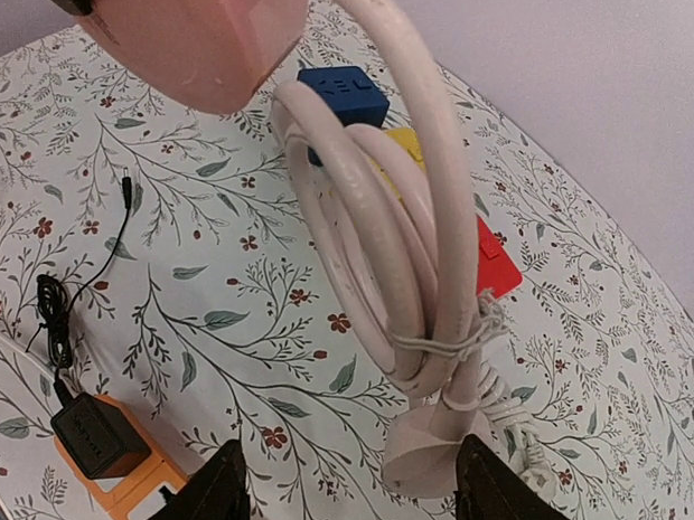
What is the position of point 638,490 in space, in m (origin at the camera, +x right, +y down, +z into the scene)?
(0.303, 0.239, 0.265)

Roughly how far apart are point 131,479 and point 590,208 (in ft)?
1.93

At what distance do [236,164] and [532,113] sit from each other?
42.2 centimetres

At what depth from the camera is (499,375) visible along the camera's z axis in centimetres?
29.4

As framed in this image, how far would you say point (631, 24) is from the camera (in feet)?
1.03

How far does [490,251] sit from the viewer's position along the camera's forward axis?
23.1 centimetres

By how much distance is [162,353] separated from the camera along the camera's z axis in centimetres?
23.1

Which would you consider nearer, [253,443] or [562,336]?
[253,443]

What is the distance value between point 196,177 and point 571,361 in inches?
15.35

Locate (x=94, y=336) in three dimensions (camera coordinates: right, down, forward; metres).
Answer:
(-0.174, 0.052, 0.220)

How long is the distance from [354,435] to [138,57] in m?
0.24

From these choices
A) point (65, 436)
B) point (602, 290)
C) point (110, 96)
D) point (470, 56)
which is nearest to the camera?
point (65, 436)

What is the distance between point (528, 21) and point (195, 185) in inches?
18.52

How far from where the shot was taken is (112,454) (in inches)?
5.08

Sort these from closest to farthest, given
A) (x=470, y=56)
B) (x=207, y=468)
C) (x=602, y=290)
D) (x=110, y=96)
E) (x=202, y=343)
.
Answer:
(x=207, y=468)
(x=202, y=343)
(x=110, y=96)
(x=602, y=290)
(x=470, y=56)

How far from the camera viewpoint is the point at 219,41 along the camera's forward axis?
3.01 inches

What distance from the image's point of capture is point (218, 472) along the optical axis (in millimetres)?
73

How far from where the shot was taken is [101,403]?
149 millimetres

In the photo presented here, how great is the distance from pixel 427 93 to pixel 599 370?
0.40 m

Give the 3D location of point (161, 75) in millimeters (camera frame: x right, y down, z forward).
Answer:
(-53, -53, 91)

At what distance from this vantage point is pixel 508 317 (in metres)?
0.33

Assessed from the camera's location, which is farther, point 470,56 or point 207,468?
point 470,56
